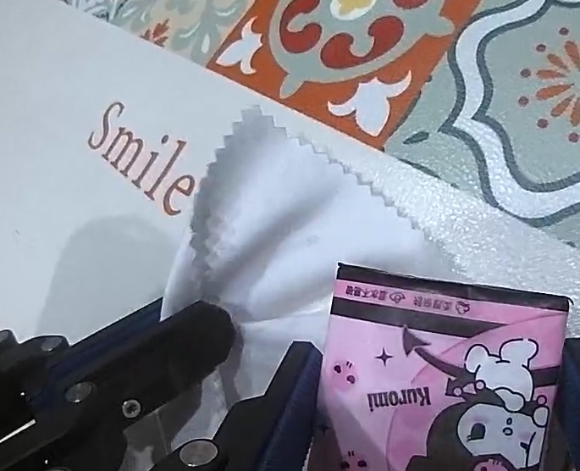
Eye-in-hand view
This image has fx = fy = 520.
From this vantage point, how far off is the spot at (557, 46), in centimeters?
13.8 cm.
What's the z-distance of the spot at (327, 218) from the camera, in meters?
0.144 m.
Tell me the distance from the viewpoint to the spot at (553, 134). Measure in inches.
5.2 in.
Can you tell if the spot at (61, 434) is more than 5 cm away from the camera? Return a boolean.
True
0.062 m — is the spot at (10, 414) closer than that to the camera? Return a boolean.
False
